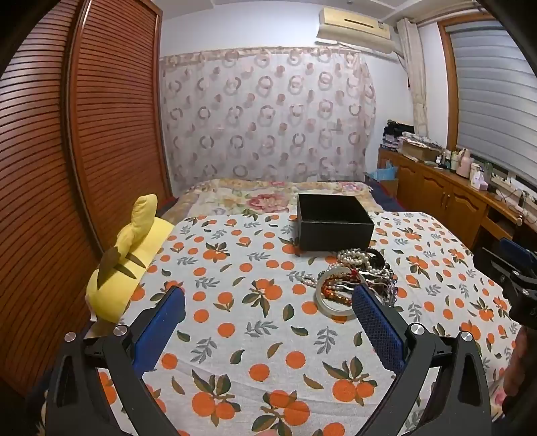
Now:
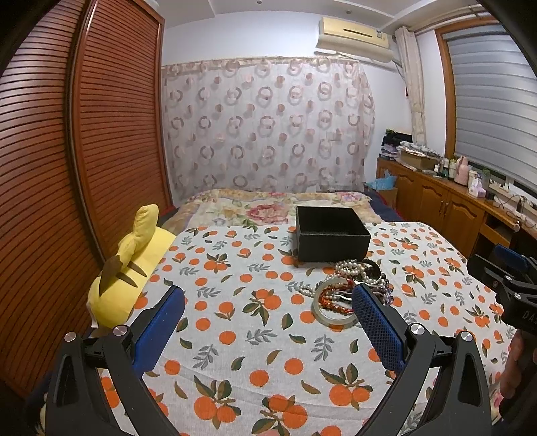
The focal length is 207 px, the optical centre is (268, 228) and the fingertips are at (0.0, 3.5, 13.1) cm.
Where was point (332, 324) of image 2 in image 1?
[335, 315]
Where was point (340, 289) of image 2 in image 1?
[343, 279]
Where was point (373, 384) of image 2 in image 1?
[378, 378]
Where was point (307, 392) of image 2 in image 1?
[310, 387]
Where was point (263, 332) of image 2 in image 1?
[264, 323]
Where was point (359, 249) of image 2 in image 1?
[363, 238]
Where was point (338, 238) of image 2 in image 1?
[340, 226]
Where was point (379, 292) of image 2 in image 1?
[383, 283]
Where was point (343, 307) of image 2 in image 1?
[346, 297]
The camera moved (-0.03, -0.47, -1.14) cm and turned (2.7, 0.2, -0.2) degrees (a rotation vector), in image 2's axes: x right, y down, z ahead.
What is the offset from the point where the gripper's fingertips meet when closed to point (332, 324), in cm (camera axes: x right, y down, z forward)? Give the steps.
Same point in image 1: (335, 315)
Lens distortion: too large to triangulate
Estimated depth ≈ 24.1 cm
Right of the camera ≈ 8.4 cm
Down from the camera ≈ 12.5 cm
From the fingertips = (right, down, depth) − fingertips = (8.4, 12.5, 24.1) − (0.0, 3.5, 13.1) = (8.4, 9.0, 11.0) cm
Between the fingers? no
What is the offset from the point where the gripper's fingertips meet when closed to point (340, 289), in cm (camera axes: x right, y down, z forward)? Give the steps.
Same point in image 1: (343, 279)
Lens distortion: small
Without the rotation = (343, 279) rotated by (-2.7, -0.2, 0.2) degrees = (343, 290)
Disparity in x = 343 − 340 = 3 px, too small to triangulate
Estimated depth ≈ 28.2 cm
Right of the camera ≈ 10.6 cm
Down from the camera ≈ 9.0 cm
From the fingertips = (right, down, depth) − fingertips = (10.6, 9.0, 28.2) − (0.0, 3.5, 13.1) = (10.6, 5.5, 15.1) cm
Between the fingers? no
